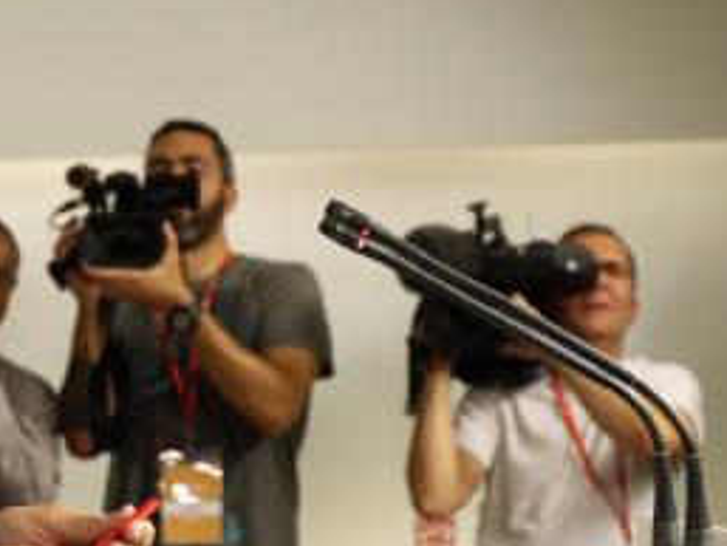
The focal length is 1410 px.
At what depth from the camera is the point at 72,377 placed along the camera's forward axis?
283 cm

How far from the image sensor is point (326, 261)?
3606mm

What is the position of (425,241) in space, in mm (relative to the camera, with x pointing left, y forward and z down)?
(-115, 2665, -58)

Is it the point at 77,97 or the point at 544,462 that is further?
the point at 77,97

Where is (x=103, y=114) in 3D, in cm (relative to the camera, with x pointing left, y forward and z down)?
(63, 340, -38)

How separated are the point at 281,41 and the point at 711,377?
137 cm

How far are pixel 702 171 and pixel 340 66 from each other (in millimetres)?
987

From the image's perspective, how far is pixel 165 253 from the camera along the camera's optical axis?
2701 millimetres

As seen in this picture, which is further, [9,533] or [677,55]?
[677,55]

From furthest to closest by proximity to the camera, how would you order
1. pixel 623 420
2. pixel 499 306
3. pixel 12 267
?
pixel 12 267 → pixel 623 420 → pixel 499 306

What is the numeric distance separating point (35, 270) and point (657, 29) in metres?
1.66

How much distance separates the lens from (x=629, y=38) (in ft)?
11.4

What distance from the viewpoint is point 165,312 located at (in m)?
2.67

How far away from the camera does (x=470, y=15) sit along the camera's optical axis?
3475mm

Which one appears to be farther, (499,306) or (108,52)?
(108,52)

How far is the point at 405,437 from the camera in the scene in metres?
3.56

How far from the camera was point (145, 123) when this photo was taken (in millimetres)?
3404

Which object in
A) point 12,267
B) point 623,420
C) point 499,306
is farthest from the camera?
point 12,267

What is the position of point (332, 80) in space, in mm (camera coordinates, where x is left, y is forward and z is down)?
(77, 3428, -464)

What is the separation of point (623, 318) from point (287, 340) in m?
0.67

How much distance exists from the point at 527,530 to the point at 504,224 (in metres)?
1.14

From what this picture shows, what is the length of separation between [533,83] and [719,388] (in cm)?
91

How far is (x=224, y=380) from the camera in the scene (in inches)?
105
